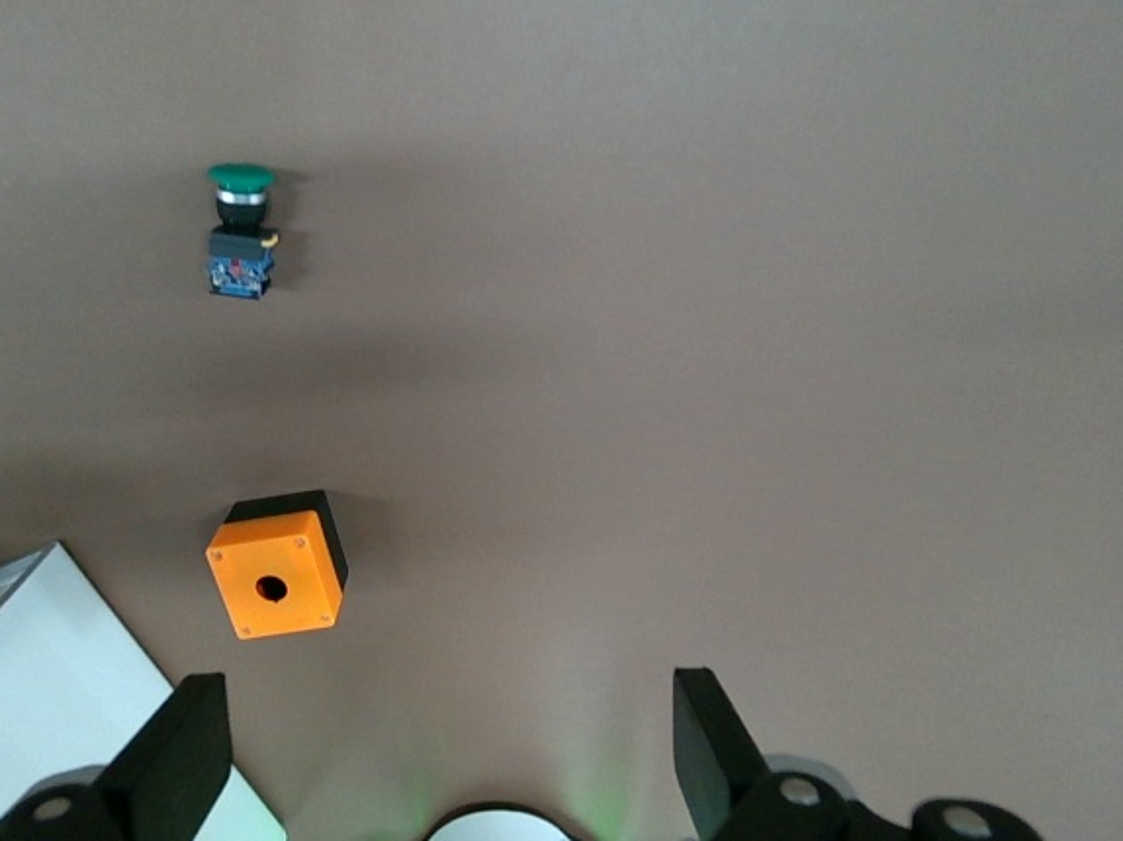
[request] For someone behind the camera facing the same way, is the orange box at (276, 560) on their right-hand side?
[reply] No.
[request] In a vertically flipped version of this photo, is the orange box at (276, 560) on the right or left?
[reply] Left.
